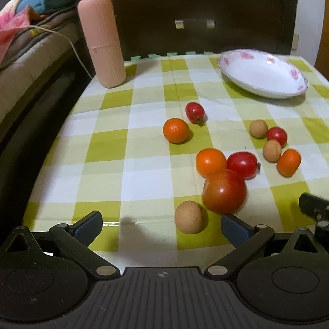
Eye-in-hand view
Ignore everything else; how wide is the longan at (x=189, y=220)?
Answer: around 1.0 inches
